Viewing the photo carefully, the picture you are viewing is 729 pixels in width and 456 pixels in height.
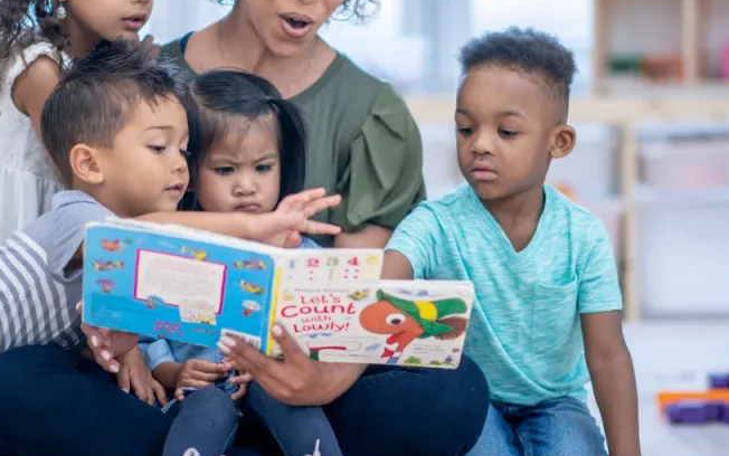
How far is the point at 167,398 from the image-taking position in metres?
1.94

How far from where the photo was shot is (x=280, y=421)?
1813mm

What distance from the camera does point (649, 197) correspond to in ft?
14.2

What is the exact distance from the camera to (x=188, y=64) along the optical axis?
2.27m

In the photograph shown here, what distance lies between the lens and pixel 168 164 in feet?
6.12

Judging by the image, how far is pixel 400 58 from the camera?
15.5ft

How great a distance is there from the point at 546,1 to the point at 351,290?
3.61 meters

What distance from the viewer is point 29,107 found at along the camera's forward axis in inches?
83.7

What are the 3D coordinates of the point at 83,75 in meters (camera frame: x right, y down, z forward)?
(-0.39, -0.21, 1.90)

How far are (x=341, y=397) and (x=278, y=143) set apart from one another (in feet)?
1.35

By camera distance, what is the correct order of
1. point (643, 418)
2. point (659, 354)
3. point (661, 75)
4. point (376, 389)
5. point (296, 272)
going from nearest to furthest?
point (296, 272)
point (376, 389)
point (643, 418)
point (659, 354)
point (661, 75)

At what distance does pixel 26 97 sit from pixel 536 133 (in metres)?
0.79

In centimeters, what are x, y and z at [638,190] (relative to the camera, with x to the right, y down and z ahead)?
(87, -12, 436)

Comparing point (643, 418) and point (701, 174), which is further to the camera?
point (701, 174)

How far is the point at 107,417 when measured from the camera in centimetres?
180

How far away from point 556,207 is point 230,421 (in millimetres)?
653

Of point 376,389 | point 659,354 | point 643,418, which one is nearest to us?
point 376,389

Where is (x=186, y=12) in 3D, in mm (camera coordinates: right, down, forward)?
(-665, -803, 5065)

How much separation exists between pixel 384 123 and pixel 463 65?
0.18 m

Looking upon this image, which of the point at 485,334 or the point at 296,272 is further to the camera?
the point at 485,334

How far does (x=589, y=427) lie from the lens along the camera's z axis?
2123 mm

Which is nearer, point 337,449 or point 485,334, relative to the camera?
point 337,449

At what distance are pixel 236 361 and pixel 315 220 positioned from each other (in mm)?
514
